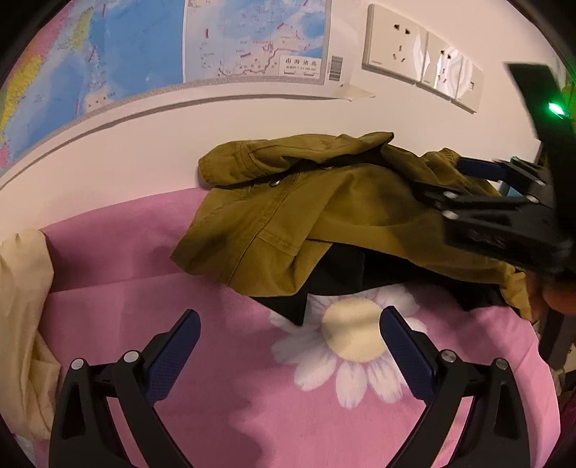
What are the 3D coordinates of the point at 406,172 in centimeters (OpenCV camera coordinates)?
(10.8, -6.9, 17.2)

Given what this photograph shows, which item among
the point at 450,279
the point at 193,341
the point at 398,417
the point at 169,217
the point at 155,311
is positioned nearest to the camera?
the point at 193,341

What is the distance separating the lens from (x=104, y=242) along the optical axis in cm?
20.7

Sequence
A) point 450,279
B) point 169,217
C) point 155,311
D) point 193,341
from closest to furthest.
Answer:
point 193,341, point 155,311, point 450,279, point 169,217

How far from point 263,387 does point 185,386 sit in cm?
5.8

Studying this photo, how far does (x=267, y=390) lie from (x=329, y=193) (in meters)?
0.149

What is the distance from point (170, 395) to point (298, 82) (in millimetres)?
329

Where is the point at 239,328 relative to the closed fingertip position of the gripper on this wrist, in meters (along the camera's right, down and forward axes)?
(-0.038, 0.028, 0.034)

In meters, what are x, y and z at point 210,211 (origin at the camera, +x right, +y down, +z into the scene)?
(-0.069, -0.033, 0.189)

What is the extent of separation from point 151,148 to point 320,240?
22.6cm

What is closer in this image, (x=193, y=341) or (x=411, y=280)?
(x=193, y=341)

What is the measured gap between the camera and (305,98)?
22.4 cm

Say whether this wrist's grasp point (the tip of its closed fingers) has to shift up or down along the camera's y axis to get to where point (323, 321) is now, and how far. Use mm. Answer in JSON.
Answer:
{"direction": "down", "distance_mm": 25}

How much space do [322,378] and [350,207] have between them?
0.129 m

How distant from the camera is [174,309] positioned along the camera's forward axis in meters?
0.168

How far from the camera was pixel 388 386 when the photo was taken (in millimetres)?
136

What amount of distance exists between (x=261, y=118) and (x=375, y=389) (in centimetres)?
29.4

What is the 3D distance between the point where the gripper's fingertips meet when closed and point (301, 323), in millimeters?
49

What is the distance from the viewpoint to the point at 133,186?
0.233 meters

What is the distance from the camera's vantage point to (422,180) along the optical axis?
0.167 metres

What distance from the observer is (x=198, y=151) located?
0.776 feet

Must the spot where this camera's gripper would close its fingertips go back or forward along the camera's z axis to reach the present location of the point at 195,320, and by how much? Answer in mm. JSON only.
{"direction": "back", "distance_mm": 30}

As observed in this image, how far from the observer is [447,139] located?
306 mm

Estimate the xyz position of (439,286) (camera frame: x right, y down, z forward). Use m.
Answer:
(0.169, 0.042, 0.204)

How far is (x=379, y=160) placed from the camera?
0.183 meters

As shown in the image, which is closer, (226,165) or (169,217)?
(226,165)

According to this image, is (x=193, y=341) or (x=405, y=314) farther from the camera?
(x=405, y=314)
